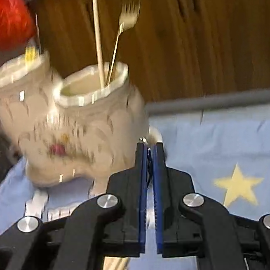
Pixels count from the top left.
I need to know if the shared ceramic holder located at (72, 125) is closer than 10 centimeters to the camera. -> No.
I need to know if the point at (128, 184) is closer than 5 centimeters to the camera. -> No.
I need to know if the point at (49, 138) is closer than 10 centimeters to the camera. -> No.
